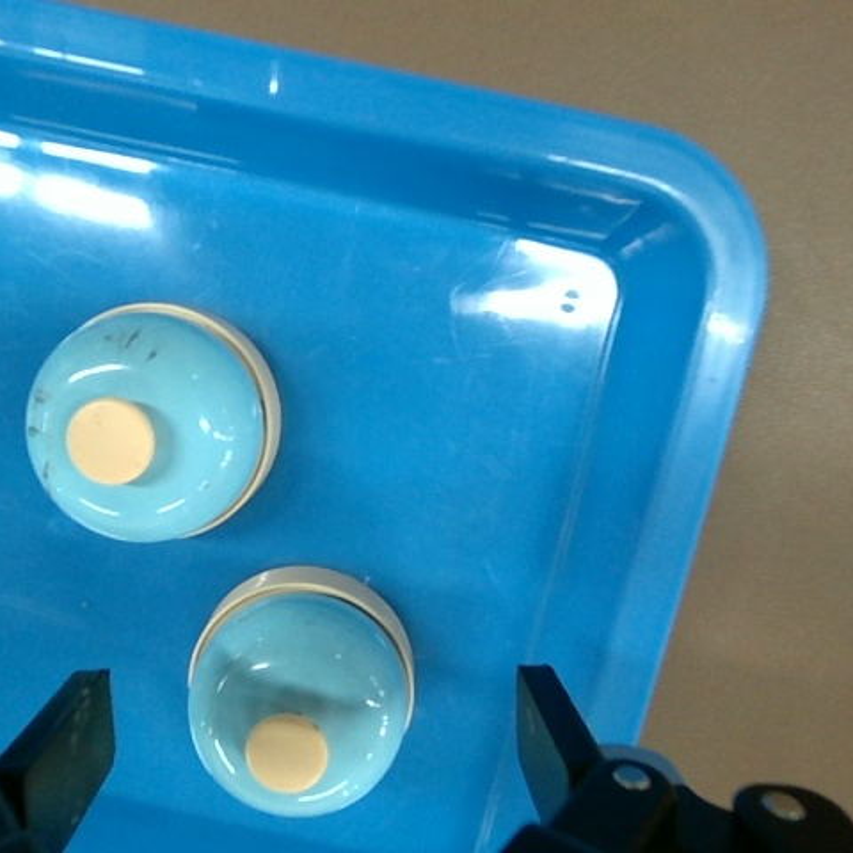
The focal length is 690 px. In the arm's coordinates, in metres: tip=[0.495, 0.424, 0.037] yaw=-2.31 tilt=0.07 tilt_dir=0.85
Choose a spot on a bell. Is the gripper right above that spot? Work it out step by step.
Bell: at (299, 711)
Going straight down, the gripper lands at: (315, 673)
Gap right in the image ≈ -0.004 m
Gap up in the image ≈ -0.008 m
Image right, in the arm's axes = (cos(yaw), sin(yaw)) = (cos(-2.31), sin(-2.31)) = (-0.674, -0.739)
Image up, in the arm's axes = (-sin(yaw), cos(yaw)) = (0.739, -0.674)
Move = gap right × image right + gap up × image up = -0.004 × (-0.674, -0.739) + (-0.008) × (0.739, -0.674) = (-0.003, 0.008) m
New position = tip + move = (0.495, 0.424) + (-0.003, 0.008) = (0.492, 0.432) m
Length of the move = √((-0.003)² + 0.008²) = 0.009 m
Lined up (within 0.02 m)? 0.009 < 0.02, so yes
